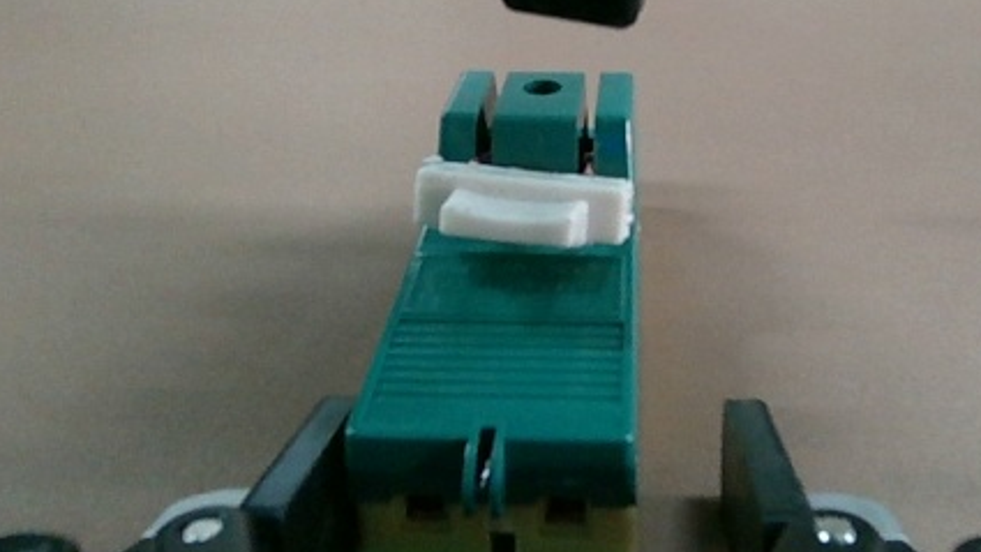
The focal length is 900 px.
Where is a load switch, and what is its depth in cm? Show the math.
Location: (518, 363)
Endpoints: (386, 325), (638, 325)
Apparent span = 638 - 386 = 252 px
True span ≈ 4.2 cm
Depth = focal length × true span / apparent span = 900 × 4.2 / 252 = 15.0 cm
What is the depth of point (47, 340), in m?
0.19
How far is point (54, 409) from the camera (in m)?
0.17
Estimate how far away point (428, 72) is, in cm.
34.2
